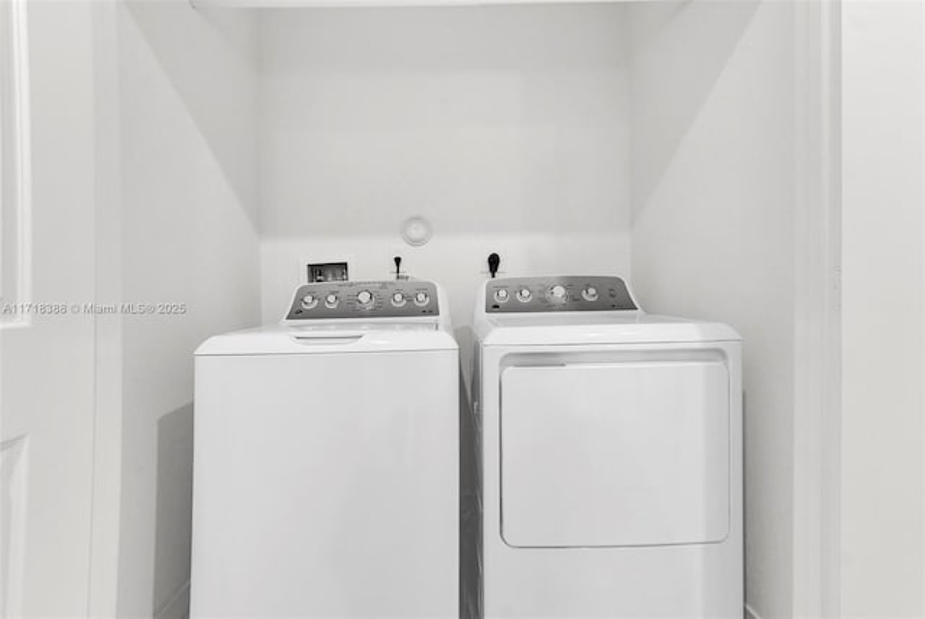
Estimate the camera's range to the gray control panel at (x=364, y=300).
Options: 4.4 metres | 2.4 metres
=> 2.4 metres
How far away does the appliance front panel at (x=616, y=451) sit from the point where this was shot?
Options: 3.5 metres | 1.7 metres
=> 1.7 metres
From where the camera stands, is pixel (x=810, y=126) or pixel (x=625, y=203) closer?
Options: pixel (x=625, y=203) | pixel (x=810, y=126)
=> pixel (x=810, y=126)
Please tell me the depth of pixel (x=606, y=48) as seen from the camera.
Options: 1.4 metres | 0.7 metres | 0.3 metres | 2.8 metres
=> 2.8 metres
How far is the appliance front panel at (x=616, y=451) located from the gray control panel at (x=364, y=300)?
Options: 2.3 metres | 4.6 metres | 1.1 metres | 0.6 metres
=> 1.1 metres
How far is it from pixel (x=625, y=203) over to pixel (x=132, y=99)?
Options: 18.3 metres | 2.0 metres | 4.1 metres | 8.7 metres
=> 2.0 metres
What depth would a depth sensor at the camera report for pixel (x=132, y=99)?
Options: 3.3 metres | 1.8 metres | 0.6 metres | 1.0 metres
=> 1.8 metres
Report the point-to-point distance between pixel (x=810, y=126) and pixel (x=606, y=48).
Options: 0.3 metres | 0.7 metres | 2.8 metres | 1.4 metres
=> 1.4 metres
